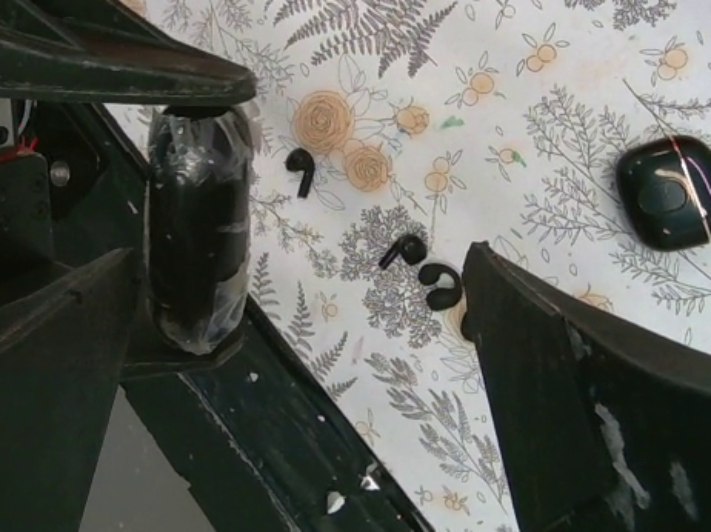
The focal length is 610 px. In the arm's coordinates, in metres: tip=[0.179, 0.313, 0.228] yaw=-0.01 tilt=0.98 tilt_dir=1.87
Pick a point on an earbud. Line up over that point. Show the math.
Earbud: pixel (440, 299)
Spot straight below the gripper: (464, 232)
Offset right in the image ≈ -0.012 m
Offset up in the image ≈ -0.037 m
Image right, in the arm's axes = (cos(yaw), sin(yaw)) = (cos(-0.01), sin(-0.01)) = (1.000, -0.010)
Image up, in the arm's axes = (-sin(yaw), cos(yaw)) = (0.010, 1.000)
Move = offset right × image right + offset up × image up = -0.012 × (1.000, -0.010) + (-0.037) × (0.010, 1.000) = (-0.012, -0.037) m
Goal = tip + move = (0.179, 0.313) + (-0.012, -0.037) = (0.167, 0.276) m
Length of the move = √((-0.012)² + (-0.037)²) = 0.039 m
Lined up before the move (within 0.02 m)? 0.039 ≥ 0.02, so no
